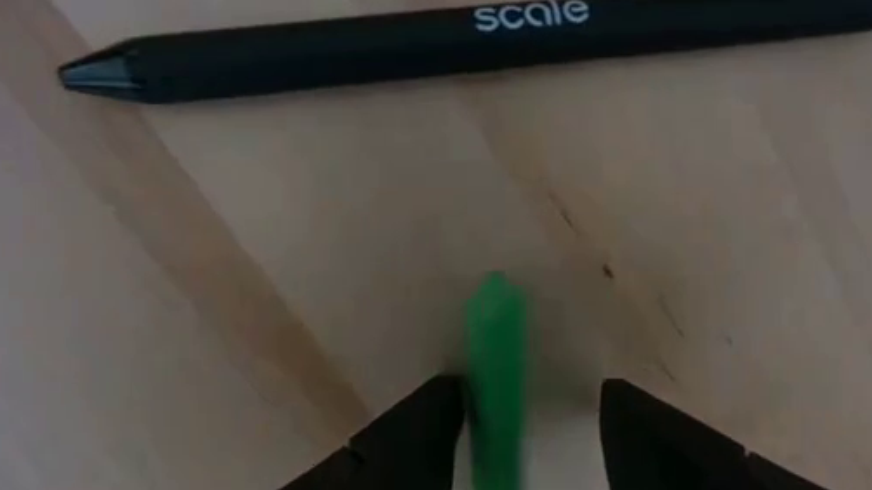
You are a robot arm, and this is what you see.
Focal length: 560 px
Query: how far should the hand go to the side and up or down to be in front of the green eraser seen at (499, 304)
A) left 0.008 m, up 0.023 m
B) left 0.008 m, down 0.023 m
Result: A
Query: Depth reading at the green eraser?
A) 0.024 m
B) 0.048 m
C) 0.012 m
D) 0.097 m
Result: D
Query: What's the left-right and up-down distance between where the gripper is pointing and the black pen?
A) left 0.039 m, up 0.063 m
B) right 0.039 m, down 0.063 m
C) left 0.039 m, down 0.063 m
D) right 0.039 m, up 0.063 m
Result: A
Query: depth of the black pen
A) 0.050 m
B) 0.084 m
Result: B
